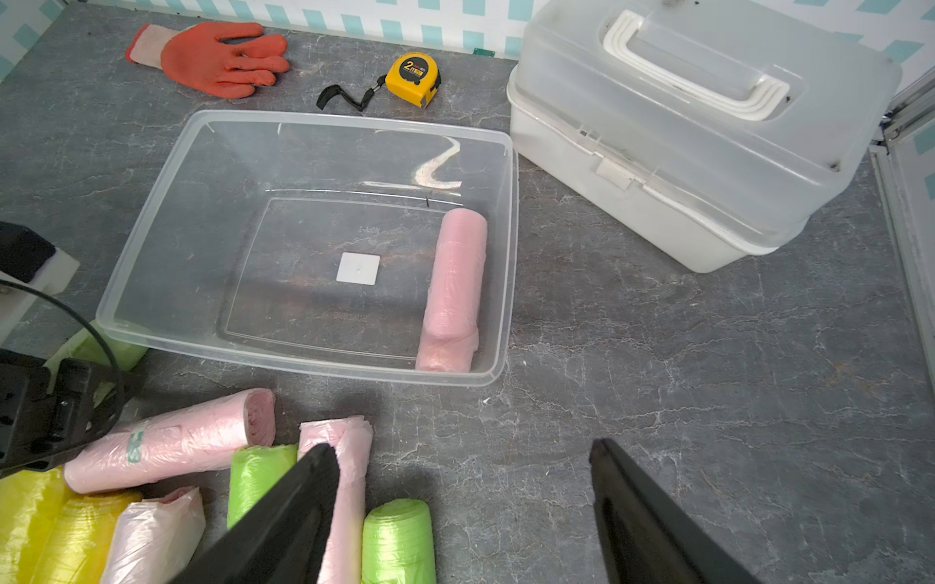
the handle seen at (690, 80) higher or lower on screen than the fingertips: higher
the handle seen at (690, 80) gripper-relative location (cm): 17 right, 11 up, 23 forward
